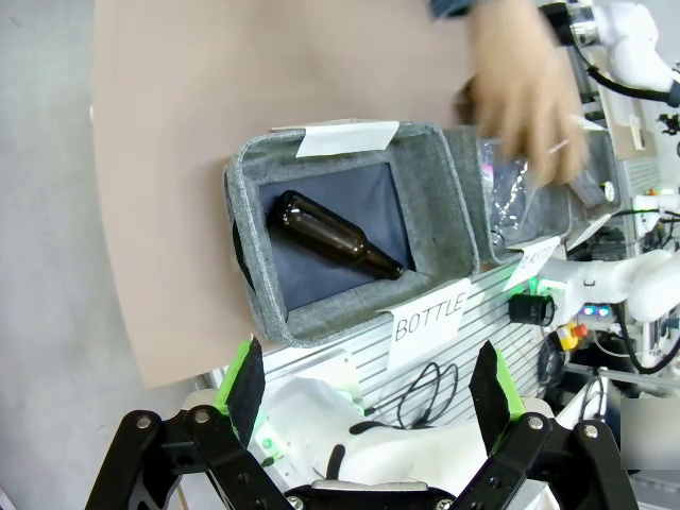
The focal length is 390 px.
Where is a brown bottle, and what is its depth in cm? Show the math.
Position in the image: (305, 222)
Opposite edges: (327, 257), (347, 222)
Size in the image = sqrt((347 - 327)**2 + (257 - 222)**2) = 40 px
Physical size ~ 4.8 cm
Distance = focal length * physical size / size in the image = 390 * 4.8 / 40 = 46.8 cm
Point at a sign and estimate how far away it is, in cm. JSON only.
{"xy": [428, 319], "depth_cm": 46.6}
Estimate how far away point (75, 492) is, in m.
0.962
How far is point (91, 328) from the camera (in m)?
1.046
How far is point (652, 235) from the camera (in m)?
1.723
